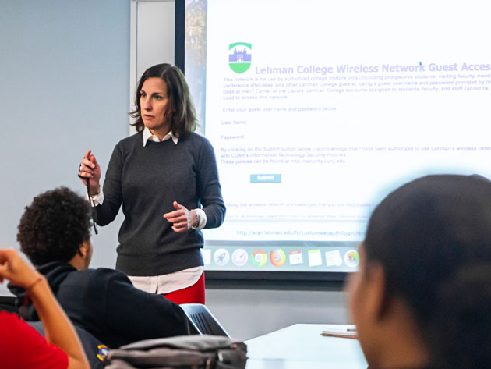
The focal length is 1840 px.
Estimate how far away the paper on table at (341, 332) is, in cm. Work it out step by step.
Edges: (320, 333), (357, 336)
Actual size ≈ 10.2 cm
Apparent size = √((357 − 320)² + (336 − 333)²) = 37 px
Depth = focal length × actual size ÷ apparent size = 1840 × 10.2 ÷ 37 = 507.2 cm
